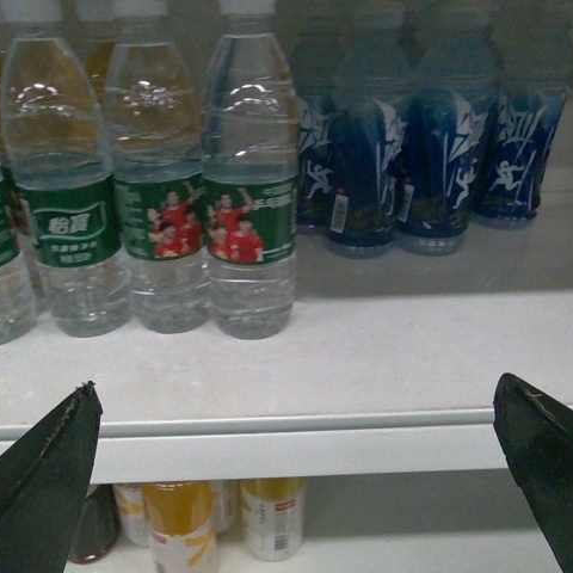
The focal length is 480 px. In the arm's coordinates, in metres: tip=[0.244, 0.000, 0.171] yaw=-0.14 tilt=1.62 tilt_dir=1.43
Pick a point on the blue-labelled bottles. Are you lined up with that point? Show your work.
Blue-labelled bottles: pixel (419, 156)
Where the gripper would land, going straight down: below the picture
Offset right in the picture ≈ 0.146 m
Offset up in the picture ≈ 0.367 m
Picture right, in the arm's axes = (cos(yaw), sin(yaw)) = (cos(-0.14), sin(-0.14)) = (0.990, -0.140)
Picture up, in the arm's axes = (-sin(yaw), cos(yaw)) = (0.140, 0.990)
Move = offset right × picture right + offset up × picture up = 0.146 × (0.990, -0.140) + 0.367 × (0.140, 0.990) = (0.196, 0.343) m
New position = tip + move = (0.244, 0.000) + (0.196, 0.343) = (0.440, 0.343) m
Length of the move = √(0.196² + 0.343²) = 0.395 m
Lined up (within 0.02 m)? 0.395 ≥ 0.02, so no
